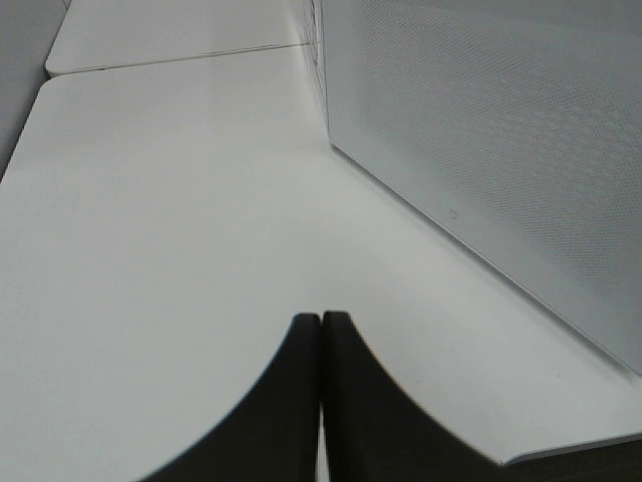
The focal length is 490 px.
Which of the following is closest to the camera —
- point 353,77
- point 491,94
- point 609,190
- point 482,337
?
point 609,190

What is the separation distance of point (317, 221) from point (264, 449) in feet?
1.307

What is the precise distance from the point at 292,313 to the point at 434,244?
0.139 meters

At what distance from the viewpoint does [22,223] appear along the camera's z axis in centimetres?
48.7

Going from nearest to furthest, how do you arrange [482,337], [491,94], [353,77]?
[491,94]
[482,337]
[353,77]

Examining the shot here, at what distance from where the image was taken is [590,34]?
0.247 m

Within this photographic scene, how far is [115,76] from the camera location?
663 millimetres

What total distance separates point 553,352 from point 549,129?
0.548 feet

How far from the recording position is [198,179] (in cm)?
51.4

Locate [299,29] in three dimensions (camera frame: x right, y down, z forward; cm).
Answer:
(-2.9, -27.6, 72.3)

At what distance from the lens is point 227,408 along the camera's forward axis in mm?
349

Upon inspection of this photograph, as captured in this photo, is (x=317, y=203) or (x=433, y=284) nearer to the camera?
(x=433, y=284)

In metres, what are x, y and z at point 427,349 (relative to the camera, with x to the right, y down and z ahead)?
(0.081, 0.097, 0.368)

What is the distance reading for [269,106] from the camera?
1.949ft

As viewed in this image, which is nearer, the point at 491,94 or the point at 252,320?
the point at 491,94

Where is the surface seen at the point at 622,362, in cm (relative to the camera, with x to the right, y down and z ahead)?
(20.8, 9.8, 34.4)

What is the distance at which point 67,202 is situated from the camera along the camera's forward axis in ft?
1.650

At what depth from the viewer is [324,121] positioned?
0.568 meters

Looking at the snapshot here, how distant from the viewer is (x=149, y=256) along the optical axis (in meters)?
0.447

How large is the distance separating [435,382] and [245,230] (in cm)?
21.4

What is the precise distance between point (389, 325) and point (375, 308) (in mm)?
18

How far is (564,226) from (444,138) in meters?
0.106

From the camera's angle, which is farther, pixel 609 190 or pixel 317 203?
pixel 317 203
